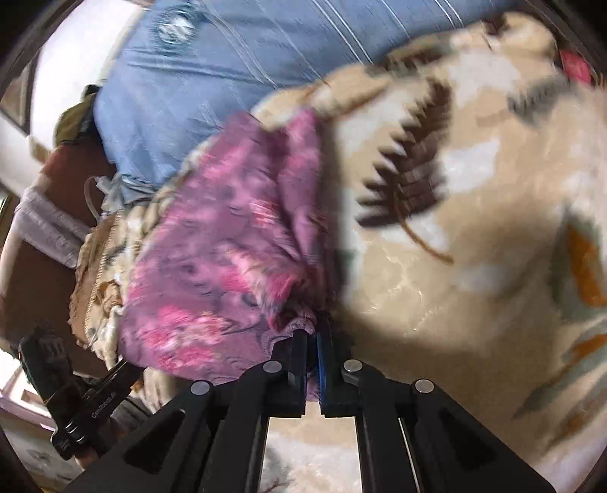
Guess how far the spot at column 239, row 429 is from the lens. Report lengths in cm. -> around 4.9 cm
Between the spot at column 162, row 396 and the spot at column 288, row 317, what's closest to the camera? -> the spot at column 288, row 317
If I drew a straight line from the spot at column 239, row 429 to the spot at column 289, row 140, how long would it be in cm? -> around 21.7 cm
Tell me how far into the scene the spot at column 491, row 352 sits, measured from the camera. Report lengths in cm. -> around 7.8 cm
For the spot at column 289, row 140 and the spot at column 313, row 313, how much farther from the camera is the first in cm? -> around 8.7 cm
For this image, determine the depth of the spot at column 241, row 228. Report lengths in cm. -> around 14.1 cm
